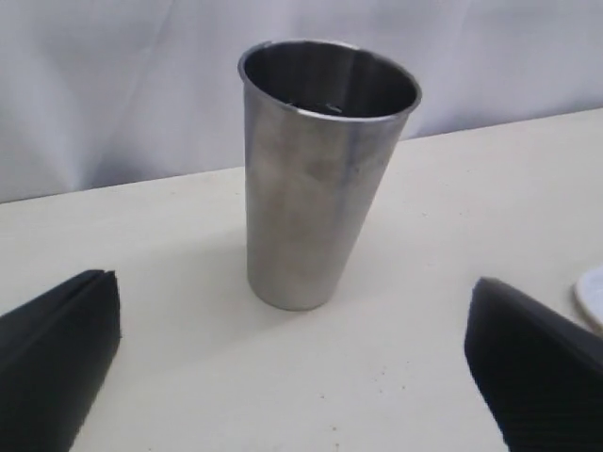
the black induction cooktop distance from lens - not in this picture
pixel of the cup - (316,169)
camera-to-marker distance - marker not visible
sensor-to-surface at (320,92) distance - 265 mm
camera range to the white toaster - no white toaster visible
